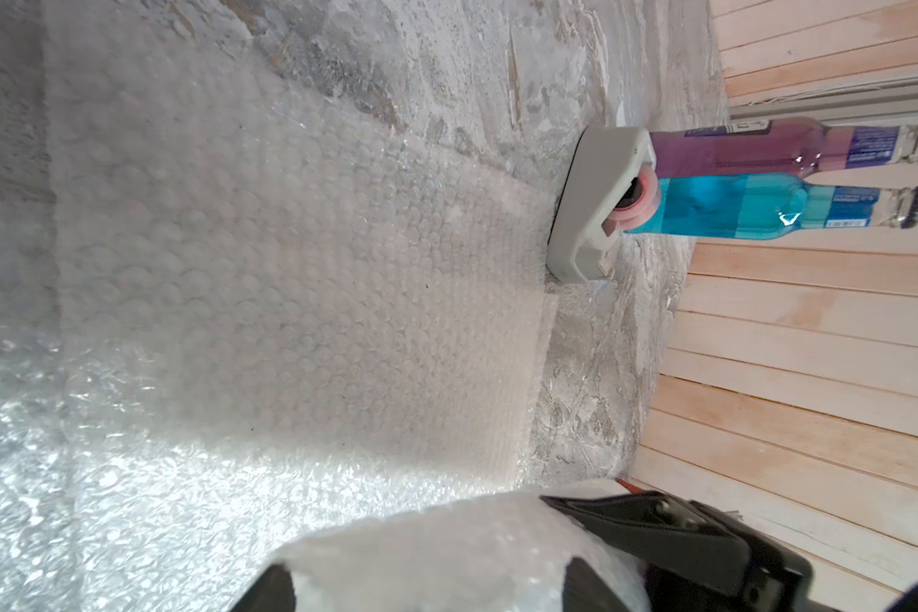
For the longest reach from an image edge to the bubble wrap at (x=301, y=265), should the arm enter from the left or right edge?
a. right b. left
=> a
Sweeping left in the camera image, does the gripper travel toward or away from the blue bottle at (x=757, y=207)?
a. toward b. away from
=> b
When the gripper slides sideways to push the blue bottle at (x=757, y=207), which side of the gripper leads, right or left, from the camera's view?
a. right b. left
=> a
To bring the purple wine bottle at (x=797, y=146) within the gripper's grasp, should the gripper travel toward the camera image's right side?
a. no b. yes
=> b
